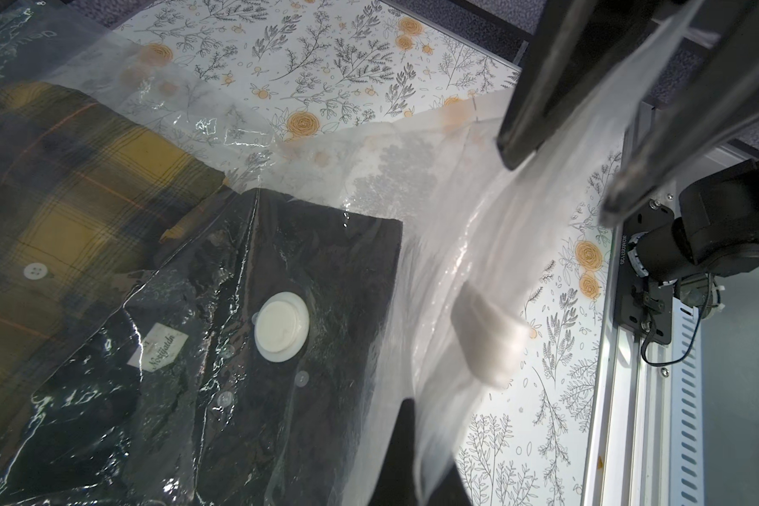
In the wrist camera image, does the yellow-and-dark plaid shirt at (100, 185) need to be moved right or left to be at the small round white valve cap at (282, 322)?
right
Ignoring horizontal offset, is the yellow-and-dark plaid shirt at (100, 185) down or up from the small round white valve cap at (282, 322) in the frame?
up
